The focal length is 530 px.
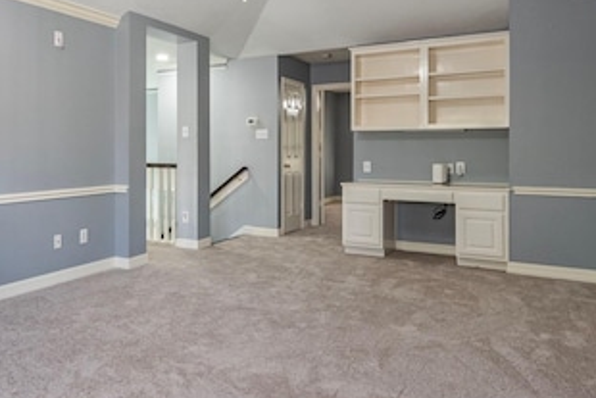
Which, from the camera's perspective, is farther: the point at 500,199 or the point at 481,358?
the point at 500,199

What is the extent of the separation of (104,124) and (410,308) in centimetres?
320

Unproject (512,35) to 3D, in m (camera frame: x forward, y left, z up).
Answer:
(5.59, -1.99, 1.61)

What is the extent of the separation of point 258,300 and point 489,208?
277 centimetres

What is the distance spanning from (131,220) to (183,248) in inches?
47.6

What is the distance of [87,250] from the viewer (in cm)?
490

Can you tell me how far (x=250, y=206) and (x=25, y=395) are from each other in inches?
209

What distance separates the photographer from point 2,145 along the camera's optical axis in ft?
12.9

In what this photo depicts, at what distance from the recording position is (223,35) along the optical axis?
22.1 feet

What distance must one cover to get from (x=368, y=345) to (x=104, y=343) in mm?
1651

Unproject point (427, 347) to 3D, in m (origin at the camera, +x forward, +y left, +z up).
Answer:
(3.62, -0.74, -0.89)

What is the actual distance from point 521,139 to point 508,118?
0.42 meters

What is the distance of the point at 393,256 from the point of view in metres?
6.49

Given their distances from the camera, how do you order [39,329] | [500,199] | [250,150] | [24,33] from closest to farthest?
[39,329] → [24,33] → [500,199] → [250,150]

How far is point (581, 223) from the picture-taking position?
5588mm

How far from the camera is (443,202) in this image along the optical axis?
6247 millimetres

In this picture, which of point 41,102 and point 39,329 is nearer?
point 39,329

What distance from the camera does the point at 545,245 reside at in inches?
225

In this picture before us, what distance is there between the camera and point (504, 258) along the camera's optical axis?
593 cm

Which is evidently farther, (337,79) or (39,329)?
(337,79)

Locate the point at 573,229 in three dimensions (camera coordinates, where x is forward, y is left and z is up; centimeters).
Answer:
(561, -243, -24)

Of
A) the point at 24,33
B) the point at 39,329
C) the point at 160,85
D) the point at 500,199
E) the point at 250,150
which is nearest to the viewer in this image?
the point at 39,329

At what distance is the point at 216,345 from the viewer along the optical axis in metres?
3.39
